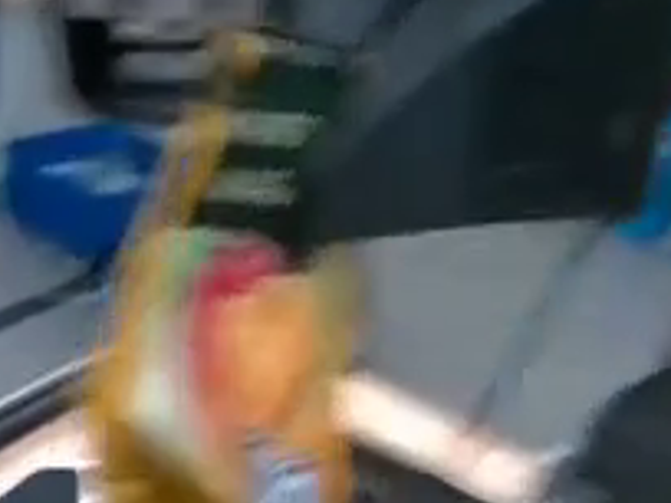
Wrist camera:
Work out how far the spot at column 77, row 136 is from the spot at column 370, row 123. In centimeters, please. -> 330.9
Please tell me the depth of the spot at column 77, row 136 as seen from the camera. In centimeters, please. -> 332.7
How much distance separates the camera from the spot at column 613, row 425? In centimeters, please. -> 64.8
